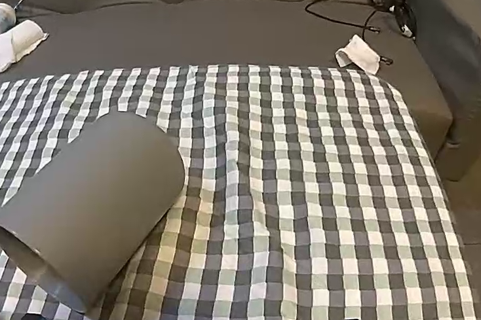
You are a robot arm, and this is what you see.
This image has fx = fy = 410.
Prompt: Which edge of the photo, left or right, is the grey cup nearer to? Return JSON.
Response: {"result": "left"}

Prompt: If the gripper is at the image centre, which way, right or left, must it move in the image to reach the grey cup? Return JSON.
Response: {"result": "left"}

